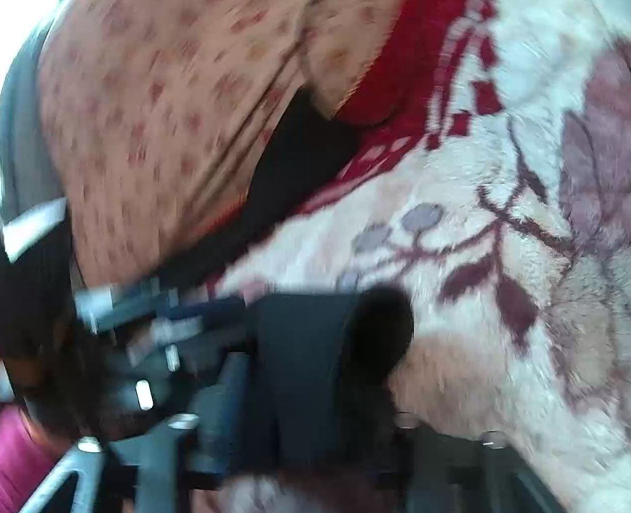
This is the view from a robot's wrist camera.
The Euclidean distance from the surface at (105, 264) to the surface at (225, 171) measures 0.33 m.
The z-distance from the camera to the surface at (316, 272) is 0.19 m.
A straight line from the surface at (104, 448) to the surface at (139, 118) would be 0.47 m long.
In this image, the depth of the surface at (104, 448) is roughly 0.06 m.
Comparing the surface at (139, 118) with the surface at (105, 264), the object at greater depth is the surface at (105, 264).
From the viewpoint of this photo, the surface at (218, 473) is 0.06 m away.
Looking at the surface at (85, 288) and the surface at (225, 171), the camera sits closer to the surface at (225, 171).
